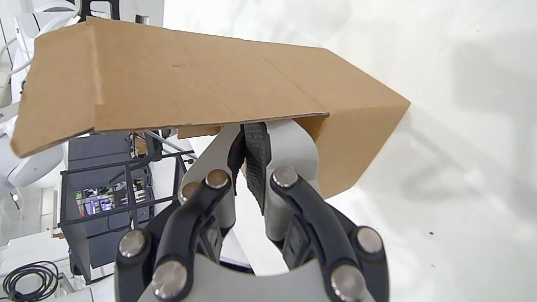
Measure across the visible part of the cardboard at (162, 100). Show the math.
Real span ~ 17.9 cm
Opposite edges: (26, 83), (392, 130)
Span in pixels = sqrt((392 - 26)**2 + (130 - 83)**2) = 369 px
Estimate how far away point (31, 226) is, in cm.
473.8
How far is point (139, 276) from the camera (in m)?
0.060
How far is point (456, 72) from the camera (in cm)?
12.2
